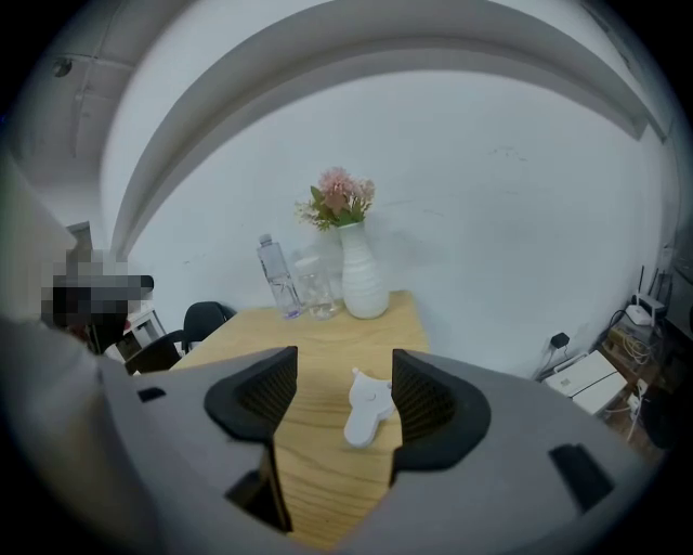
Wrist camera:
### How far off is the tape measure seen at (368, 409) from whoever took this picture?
Maybe 14.5 centimeters.

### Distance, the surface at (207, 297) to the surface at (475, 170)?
About 106.3 centimeters apart.

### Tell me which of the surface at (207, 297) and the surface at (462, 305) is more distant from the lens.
My answer is the surface at (207, 297).

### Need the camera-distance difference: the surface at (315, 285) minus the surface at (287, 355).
27.0 centimeters behind.

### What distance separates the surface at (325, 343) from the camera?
It's roughly 29.9 centimeters from the lens.

